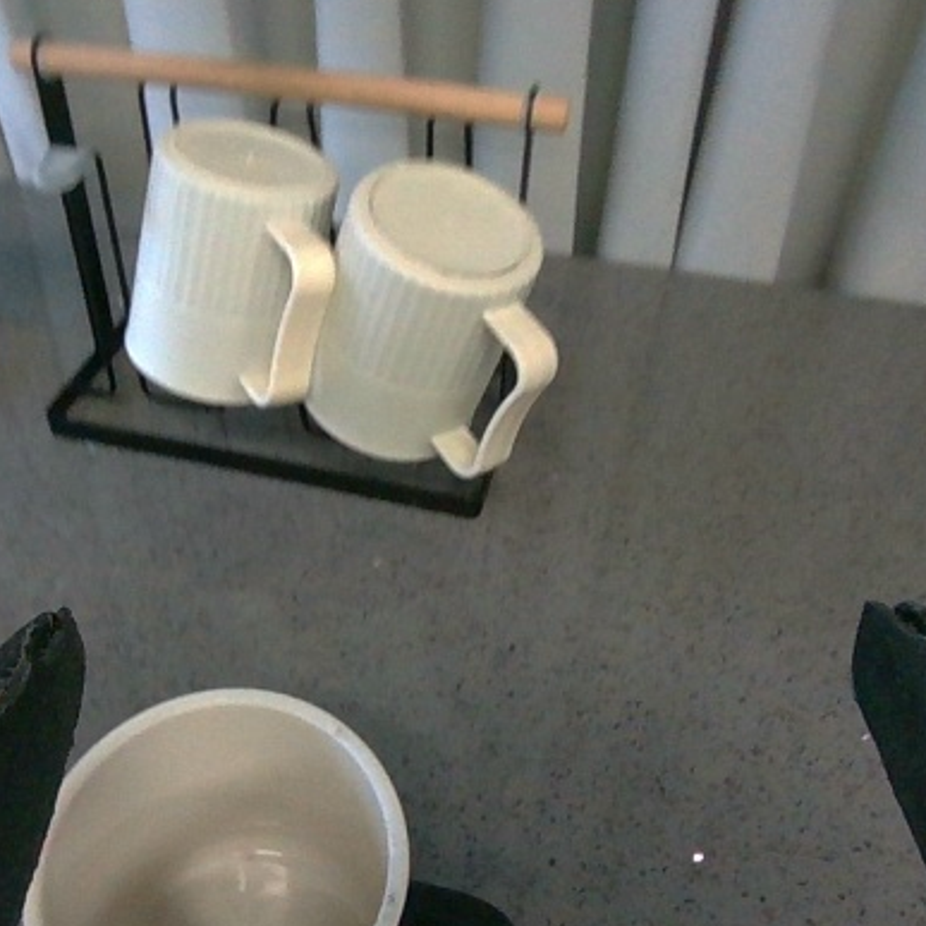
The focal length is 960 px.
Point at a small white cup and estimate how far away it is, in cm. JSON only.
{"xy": [233, 266], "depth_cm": 37.7}
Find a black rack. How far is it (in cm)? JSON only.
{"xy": [106, 405], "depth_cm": 51.1}
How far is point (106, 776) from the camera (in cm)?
25.8
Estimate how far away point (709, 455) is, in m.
0.484
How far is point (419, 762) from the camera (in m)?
0.352
